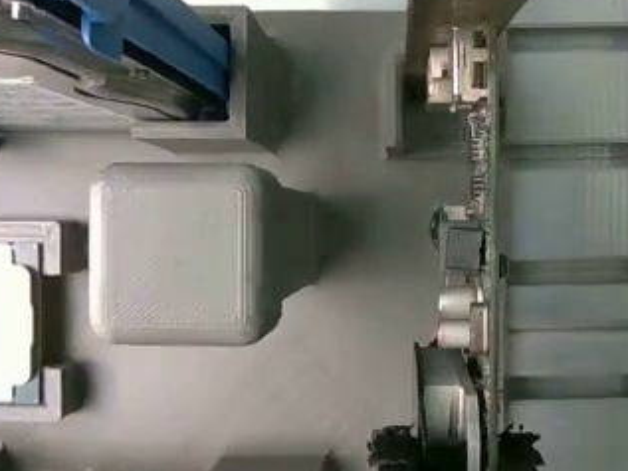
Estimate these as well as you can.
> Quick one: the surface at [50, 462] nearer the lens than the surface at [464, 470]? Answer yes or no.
no
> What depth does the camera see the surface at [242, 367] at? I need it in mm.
roughly 266 mm
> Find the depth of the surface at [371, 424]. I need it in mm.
roughly 261 mm
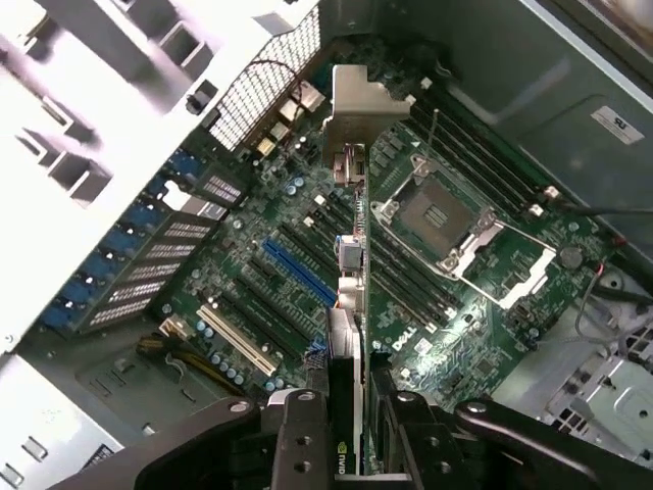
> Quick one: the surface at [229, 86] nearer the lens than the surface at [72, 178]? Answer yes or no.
yes
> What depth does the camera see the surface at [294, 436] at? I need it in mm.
roughly 86 mm
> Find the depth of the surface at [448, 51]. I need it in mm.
roughly 313 mm
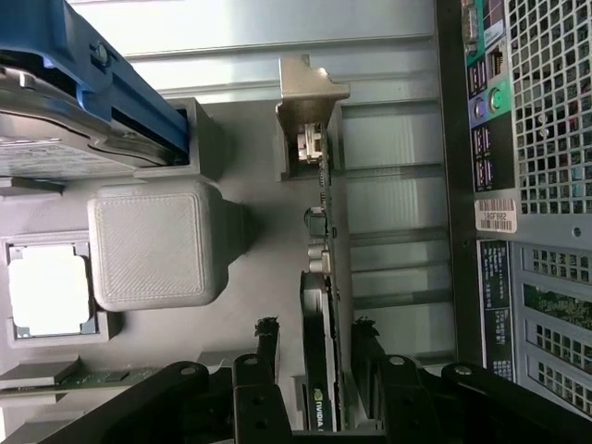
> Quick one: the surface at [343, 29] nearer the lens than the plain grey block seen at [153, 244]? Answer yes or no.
no
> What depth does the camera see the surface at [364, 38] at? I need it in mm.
roughly 221 mm
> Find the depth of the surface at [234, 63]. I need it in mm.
roughly 223 mm
